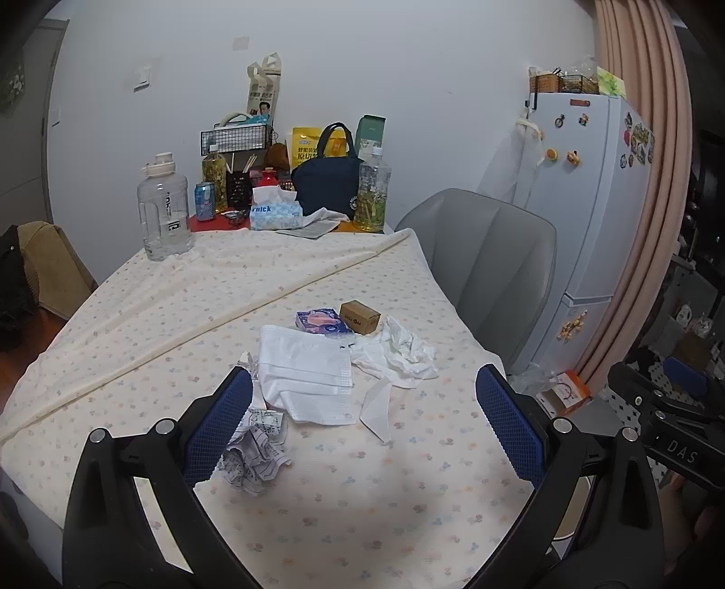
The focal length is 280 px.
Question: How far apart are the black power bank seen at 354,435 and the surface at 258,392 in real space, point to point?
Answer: I don't see a black power bank.

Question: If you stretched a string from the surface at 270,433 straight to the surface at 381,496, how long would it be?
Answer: About 106 millimetres apart.

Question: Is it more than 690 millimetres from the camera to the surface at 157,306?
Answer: no

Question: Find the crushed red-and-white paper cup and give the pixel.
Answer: I can't answer that: there isn't a crushed red-and-white paper cup in the photo.

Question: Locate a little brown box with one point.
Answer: 360,317

